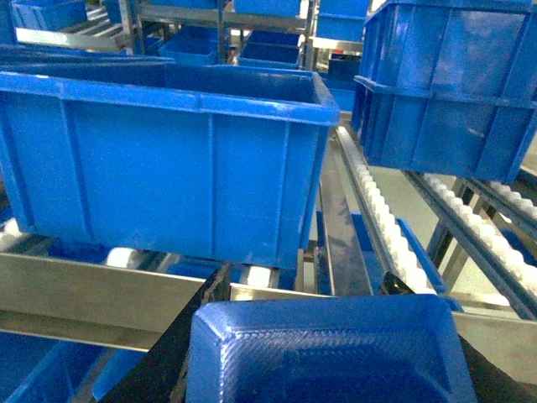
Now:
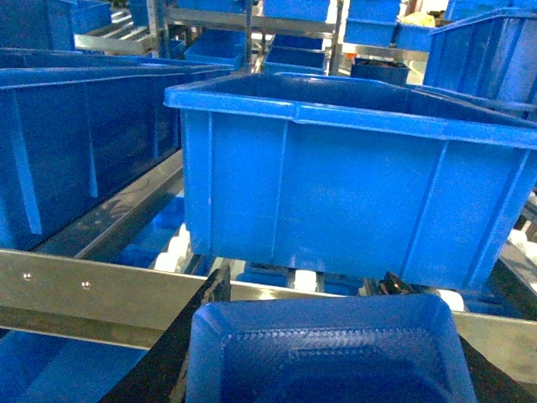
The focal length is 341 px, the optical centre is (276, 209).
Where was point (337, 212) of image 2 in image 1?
[135, 190]
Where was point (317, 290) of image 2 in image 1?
[127, 266]
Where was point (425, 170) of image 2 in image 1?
[203, 146]
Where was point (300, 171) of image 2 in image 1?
[90, 149]
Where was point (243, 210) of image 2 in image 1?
[51, 189]
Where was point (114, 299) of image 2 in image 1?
out of view
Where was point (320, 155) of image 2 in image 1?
[102, 133]
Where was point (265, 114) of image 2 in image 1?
[33, 92]
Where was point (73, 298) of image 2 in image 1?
out of view
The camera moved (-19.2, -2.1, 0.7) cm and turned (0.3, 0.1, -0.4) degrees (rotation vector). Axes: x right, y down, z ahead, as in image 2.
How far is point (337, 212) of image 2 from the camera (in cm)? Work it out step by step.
In image 1: (135, 190)
Lens distortion: small
Without the rotation = (135, 190) rotated by (-0.3, -0.1, 0.4) degrees = (134, 191)
Shift in x = 134 - 337 = -203 px
Pixels from centre = 134 - 276 = -142 px
Depth = (focal length * move right - pixels from centre * move ahead) / shift = (341 * (-19.2) - (-142) * 0.7) / (-203) = (-6547.2 - (-99.4)) / (-203) = -6447.8 / (-203) = 31.8 cm
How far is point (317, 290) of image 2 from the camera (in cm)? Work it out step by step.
In image 1: (127, 266)
Lens distortion: small
Without the rotation = (127, 266) rotated by (-0.3, -0.1, 0.4) degrees = (126, 267)
Shift in x = 126 - 317 = -191 px
Pixels from centre = 126 - 276 = -150 px
Depth = (focal length * move right - pixels from centre * move ahead) / shift = (341 * (-19.2) - (-150) * 0.7) / (-191) = (-6547.2 - (-105)) / (-191) = -6442.2 / (-191) = 33.7 cm
